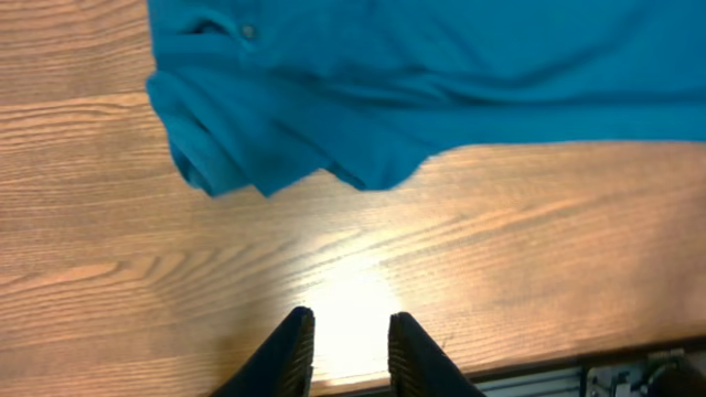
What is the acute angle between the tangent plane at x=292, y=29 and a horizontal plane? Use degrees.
about 1 deg
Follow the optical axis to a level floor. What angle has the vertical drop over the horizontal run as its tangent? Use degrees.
about 74 deg
